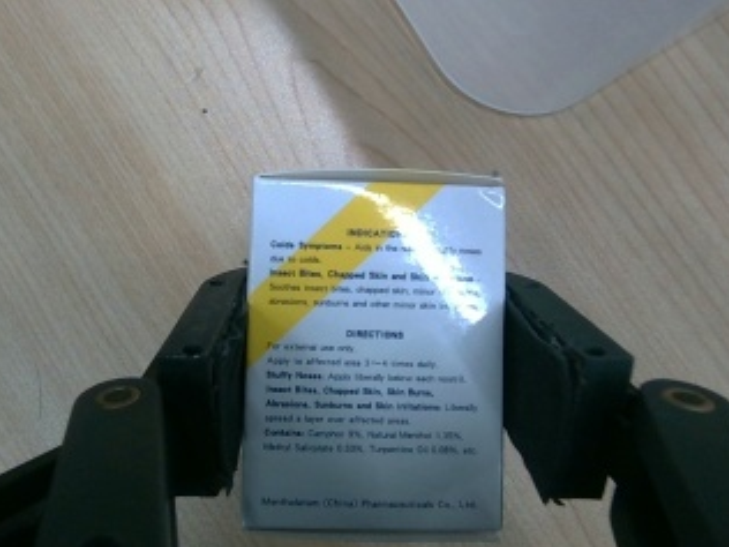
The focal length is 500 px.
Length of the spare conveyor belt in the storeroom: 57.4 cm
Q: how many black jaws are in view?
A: Two
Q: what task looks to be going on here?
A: Gripping a small medicine box
Q: The point at 393,328 — depth in cm?
A: 8.6
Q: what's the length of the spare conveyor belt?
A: 57.4 cm
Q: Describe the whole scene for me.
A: A white carton with a diagonal yellow stripe and printed indications and directions sits between two black gripper jaws. Below it is a light wood-grain surface, and part of a flat greyish piece with a rounded corner shows at the top right. Glare washes out some of the text on the carton.
